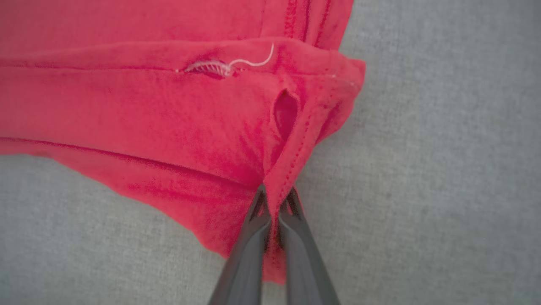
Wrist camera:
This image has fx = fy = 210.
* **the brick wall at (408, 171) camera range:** brick wall not found
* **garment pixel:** (177, 122)
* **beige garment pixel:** can't see any beige garment
